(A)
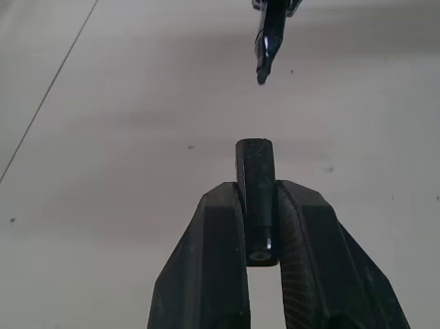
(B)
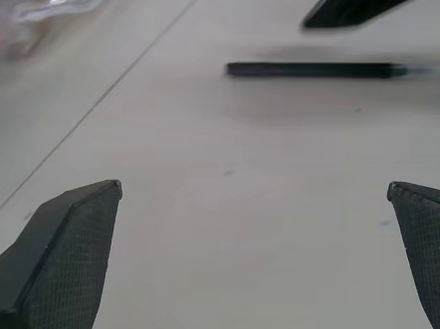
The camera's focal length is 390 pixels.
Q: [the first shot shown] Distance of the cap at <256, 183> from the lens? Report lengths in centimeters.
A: 9.5
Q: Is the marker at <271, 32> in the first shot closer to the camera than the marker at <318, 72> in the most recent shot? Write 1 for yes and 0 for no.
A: 1
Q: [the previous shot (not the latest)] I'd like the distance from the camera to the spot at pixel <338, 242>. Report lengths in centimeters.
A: 7.1
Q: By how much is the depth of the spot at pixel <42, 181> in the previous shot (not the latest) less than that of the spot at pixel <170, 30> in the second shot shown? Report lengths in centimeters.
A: 12.7
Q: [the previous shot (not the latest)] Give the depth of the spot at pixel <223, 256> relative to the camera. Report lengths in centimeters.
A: 6.8
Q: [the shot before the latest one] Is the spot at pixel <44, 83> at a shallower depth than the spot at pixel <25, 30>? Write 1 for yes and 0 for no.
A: 1
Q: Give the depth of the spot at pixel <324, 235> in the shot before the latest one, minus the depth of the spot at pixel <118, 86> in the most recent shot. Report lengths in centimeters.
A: -23.0
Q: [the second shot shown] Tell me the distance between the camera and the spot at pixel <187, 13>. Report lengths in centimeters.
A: 39.0
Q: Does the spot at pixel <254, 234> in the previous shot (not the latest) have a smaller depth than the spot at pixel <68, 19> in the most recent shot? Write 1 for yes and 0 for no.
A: 1
